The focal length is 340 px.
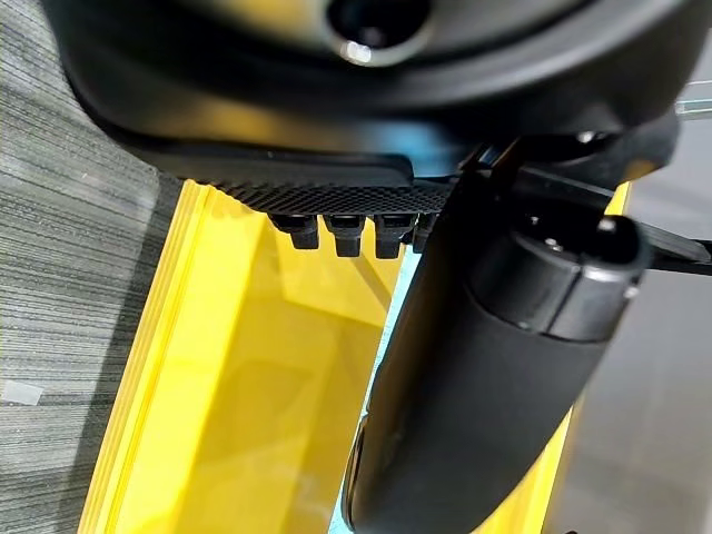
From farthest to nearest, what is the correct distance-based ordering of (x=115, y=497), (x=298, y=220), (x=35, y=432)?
(x=35, y=432) > (x=115, y=497) > (x=298, y=220)

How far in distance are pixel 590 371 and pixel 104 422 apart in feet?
2.095

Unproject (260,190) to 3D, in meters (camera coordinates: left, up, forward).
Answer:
(0.027, 0.021, 0.081)

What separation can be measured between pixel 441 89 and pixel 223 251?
396 millimetres

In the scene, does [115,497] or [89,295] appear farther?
[89,295]

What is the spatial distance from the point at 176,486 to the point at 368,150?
502 millimetres

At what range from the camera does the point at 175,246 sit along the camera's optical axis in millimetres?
375

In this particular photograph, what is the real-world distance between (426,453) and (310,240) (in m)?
0.139

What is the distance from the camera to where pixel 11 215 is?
0.377 metres

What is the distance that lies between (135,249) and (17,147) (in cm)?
16.4

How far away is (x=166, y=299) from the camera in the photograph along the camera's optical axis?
36.0 centimetres

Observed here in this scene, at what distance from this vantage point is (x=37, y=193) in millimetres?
391

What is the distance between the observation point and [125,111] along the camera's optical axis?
2.02 inches

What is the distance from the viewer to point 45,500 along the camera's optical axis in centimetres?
44.8

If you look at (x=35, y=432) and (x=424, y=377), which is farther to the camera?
(x=35, y=432)

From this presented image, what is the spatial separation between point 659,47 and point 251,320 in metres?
0.453

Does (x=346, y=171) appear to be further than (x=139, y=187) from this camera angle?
No

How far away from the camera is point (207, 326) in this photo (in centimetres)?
39.6

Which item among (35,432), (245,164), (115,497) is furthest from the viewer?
(35,432)

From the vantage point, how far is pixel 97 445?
48.5cm

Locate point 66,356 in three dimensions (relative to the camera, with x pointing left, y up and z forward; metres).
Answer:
(0.408, -0.105, 0.441)

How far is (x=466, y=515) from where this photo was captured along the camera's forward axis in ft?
0.272

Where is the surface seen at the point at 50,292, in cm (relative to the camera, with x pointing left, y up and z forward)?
(40.6, -1.8, 41.8)
